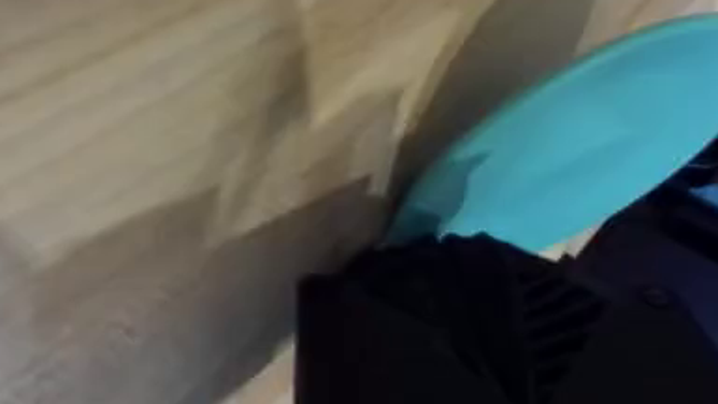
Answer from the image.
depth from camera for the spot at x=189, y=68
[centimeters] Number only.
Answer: 9.0
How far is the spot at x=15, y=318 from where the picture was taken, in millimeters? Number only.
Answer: 88
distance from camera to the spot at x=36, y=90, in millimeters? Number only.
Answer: 72
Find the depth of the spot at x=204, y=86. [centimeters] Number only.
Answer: 9.5
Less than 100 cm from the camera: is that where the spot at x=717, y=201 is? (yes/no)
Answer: no
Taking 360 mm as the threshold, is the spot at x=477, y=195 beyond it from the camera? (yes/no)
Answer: no
